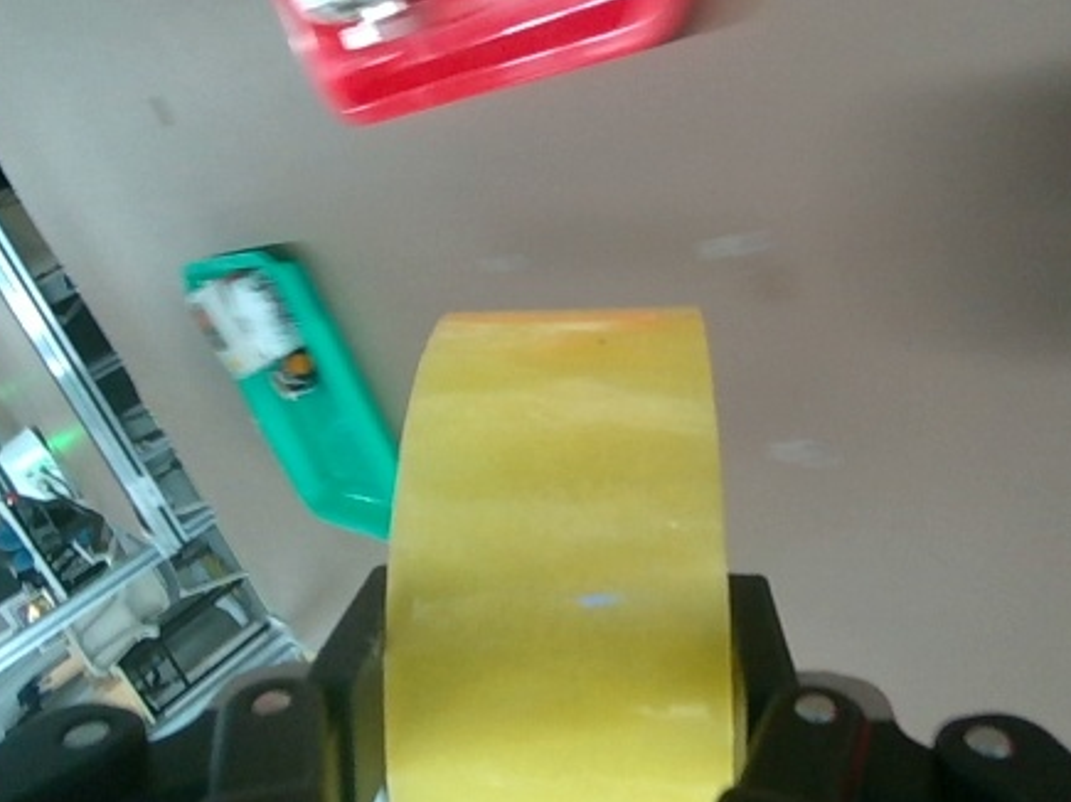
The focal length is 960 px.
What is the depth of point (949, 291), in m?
0.43
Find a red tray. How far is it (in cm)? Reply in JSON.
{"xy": [542, 13], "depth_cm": 49.6}
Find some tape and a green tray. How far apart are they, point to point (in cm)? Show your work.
Tape: pixel (560, 618), depth ≈ 12.7 cm
Green tray: pixel (328, 434), depth ≈ 103.1 cm
Difference in the image plane ≈ 34.9 cm
Depth difference = 103.1 − 12.7 = 90.4 cm
Total distance = √(difference in the image plane² + depth difference²) = √(34.9² + 90.4²) = 96.9 cm
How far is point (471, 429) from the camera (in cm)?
14.0
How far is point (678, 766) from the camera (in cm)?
12.4
